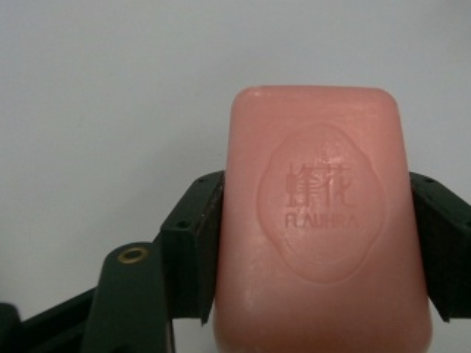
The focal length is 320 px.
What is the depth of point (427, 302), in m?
0.076
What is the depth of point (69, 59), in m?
0.193
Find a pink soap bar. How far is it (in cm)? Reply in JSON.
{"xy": [320, 293], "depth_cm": 7.2}
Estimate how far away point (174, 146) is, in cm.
17.0
